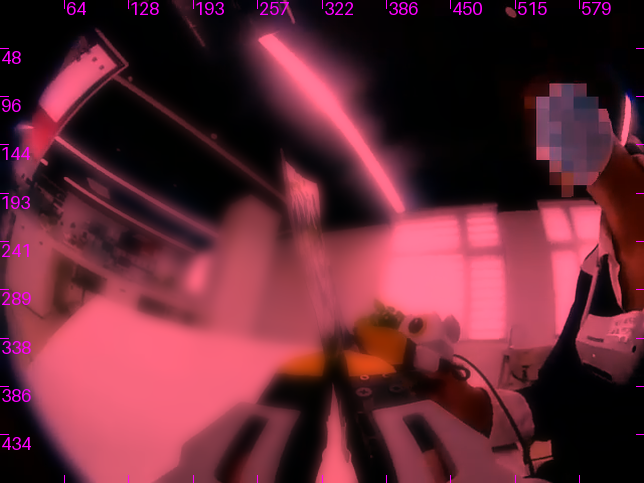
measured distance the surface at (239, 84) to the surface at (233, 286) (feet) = 8.0
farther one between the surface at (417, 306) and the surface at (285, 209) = surface at (285, 209)
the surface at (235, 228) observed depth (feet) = 9.2
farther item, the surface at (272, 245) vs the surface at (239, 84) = surface at (272, 245)
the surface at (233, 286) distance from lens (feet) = 8.6
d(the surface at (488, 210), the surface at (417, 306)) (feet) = 5.5
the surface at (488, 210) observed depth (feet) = 7.7
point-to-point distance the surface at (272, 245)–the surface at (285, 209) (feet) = 2.1
